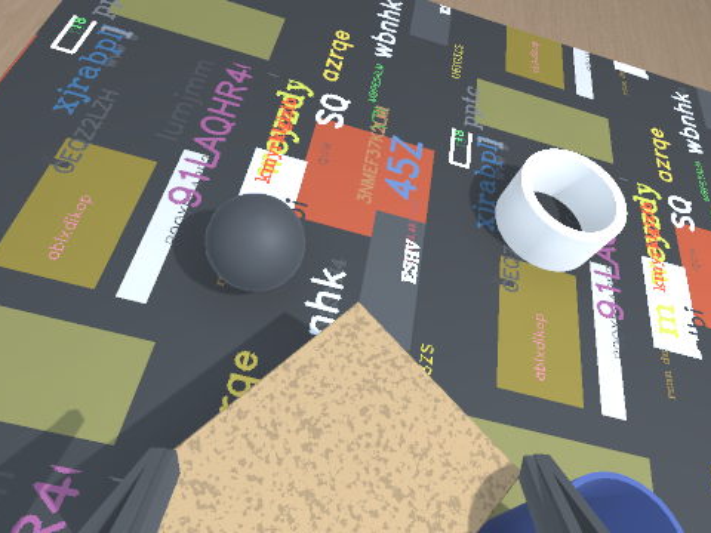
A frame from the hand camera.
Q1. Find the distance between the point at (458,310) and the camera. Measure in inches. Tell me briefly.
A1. About 15.9 inches from the camera.

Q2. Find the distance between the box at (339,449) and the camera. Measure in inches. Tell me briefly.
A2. About 10.5 inches from the camera.

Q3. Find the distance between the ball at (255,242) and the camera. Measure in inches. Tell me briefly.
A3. About 12.7 inches from the camera.

